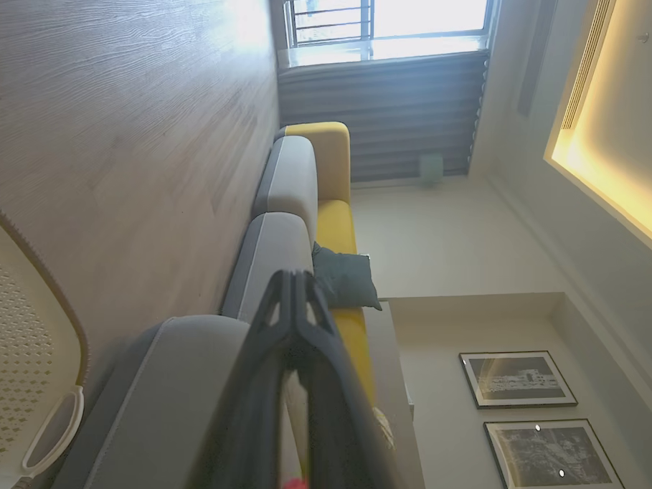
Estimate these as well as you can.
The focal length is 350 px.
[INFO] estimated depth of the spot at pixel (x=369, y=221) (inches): 129.1
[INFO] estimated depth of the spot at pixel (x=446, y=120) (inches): 138.3
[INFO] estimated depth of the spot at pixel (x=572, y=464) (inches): 74.1
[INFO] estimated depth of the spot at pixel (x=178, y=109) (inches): 43.2
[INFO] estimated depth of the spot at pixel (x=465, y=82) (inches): 130.1
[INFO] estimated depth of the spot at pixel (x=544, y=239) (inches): 114.1
